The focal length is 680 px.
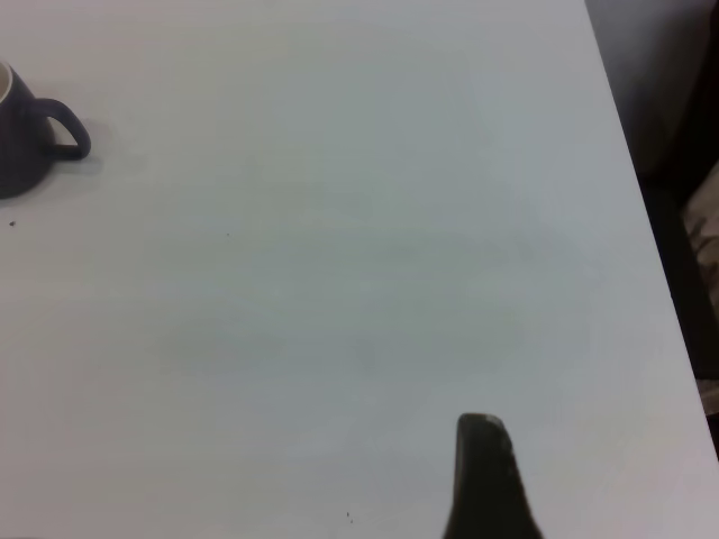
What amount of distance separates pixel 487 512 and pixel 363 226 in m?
0.469

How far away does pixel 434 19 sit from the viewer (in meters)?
0.682

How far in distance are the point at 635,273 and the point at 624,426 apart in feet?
0.420

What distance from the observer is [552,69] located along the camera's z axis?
65.2 centimetres

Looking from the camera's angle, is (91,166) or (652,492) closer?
(652,492)

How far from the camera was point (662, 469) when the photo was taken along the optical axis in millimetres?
464

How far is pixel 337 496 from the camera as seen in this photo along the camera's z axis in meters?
0.448

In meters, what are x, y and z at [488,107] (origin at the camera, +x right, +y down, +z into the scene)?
(0.123, -0.153, 0.625)

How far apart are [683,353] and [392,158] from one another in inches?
10.86

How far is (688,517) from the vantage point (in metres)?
0.449

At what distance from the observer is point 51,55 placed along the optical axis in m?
0.639

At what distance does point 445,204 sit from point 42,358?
1.082 feet

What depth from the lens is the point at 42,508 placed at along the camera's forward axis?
439 mm

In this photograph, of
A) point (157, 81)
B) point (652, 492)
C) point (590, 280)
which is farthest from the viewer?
point (157, 81)

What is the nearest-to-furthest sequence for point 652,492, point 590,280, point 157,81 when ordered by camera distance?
point 652,492 → point 590,280 → point 157,81

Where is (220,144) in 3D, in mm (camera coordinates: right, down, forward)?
(-115, -114, 594)

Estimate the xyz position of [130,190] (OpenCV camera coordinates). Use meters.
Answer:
(-0.183, -0.070, 0.566)

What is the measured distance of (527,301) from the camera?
526mm

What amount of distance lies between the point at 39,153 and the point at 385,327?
1.007ft

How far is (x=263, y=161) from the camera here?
0.586 metres

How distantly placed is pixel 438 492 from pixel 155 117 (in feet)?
1.299

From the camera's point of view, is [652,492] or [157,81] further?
[157,81]

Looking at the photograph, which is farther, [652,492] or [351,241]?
[351,241]
